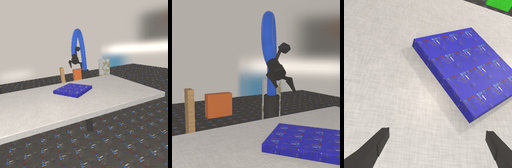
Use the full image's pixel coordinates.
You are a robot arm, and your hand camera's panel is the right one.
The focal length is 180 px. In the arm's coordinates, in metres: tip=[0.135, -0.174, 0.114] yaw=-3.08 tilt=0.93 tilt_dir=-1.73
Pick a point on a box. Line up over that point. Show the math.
Box: pixel (468, 71)
Where the gripper would land, going straight down: (413, 163)
Gap right in the picture ≈ 0.089 m
Gap up in the picture ≈ 0.183 m
Picture right, in the arm's axes = (cos(yaw), sin(yaw)) = (cos(-3.08), sin(-3.08)) = (-0.998, -0.062)
Picture up, in the arm's axes = (-sin(yaw), cos(yaw)) = (0.062, -0.998)
Move = gap right × picture right + gap up × picture up = 0.089 × (-0.998, -0.062) + 0.183 × (0.062, -0.998) = (-0.077, -0.188) m
Target = tip + move = (0.135, -0.174) + (-0.077, -0.188) = (0.058, -0.362) m
Distance to move = √((-0.077)² + (-0.188)²) = 0.203 m
Lined up before moving (within 0.02 m)? 0.203 ≥ 0.02, so no
